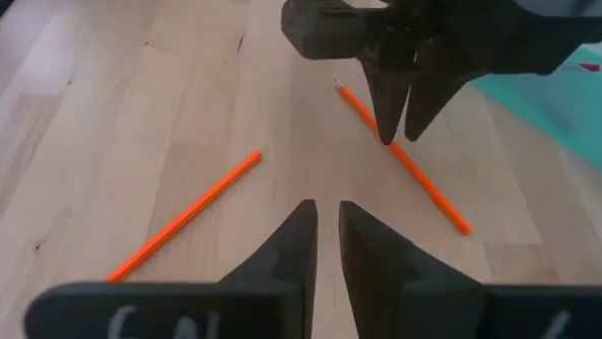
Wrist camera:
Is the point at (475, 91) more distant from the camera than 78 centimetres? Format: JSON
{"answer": false}
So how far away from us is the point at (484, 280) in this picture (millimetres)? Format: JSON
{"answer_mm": 220}
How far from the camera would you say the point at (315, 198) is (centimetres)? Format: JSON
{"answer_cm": 24.3}
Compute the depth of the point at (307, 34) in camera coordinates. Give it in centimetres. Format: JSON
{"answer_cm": 16.2}
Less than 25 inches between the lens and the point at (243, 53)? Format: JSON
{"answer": true}
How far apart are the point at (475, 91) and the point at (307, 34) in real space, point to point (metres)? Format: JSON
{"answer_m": 0.233}
